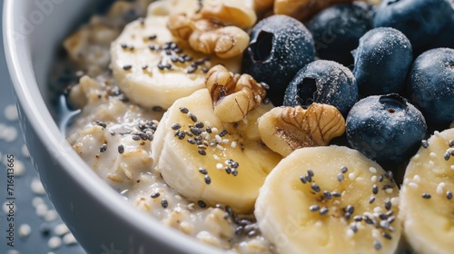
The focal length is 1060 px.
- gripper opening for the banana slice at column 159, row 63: 3.0 centimeters
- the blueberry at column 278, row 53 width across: 1.9 centimeters
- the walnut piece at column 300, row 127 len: 1.8 centimeters
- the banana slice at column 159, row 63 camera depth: 24.7 centimeters
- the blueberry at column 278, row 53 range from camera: 23.5 centimeters
